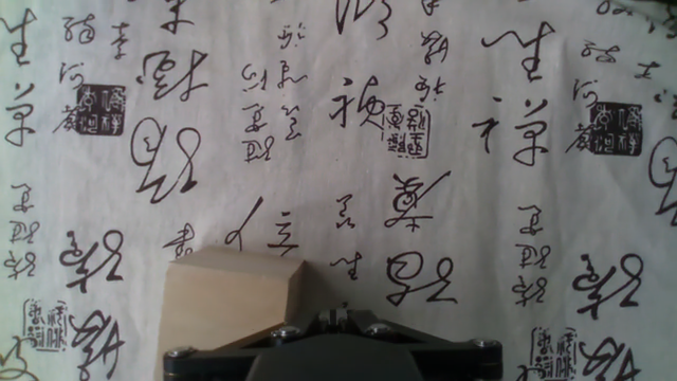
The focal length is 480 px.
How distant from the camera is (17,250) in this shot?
0.300 metres

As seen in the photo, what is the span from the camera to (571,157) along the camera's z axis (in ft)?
0.944

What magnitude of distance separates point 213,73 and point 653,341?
0.312 metres

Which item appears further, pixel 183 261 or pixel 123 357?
pixel 123 357

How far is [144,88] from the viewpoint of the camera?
0.297m

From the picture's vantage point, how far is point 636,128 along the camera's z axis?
0.286 meters

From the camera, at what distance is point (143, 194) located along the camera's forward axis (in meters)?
0.298

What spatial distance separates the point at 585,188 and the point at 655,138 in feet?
0.167

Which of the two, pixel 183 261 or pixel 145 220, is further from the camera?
pixel 145 220

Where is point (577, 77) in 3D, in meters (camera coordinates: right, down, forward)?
(0.141, -0.065, 0.287)

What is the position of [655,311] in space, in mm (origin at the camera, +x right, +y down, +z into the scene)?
(188, 75, 287)

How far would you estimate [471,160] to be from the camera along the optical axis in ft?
0.951

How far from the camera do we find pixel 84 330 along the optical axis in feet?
0.987

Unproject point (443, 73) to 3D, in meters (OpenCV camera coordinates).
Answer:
(0.062, -0.069, 0.290)

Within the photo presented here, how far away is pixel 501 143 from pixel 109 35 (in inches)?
9.84

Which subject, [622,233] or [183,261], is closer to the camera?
[183,261]

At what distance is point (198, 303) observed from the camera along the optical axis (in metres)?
0.237

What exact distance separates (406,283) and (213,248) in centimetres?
12.1

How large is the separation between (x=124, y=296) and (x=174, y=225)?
0.054 m

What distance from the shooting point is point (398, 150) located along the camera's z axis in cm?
29.2

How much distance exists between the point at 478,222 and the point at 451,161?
0.041m
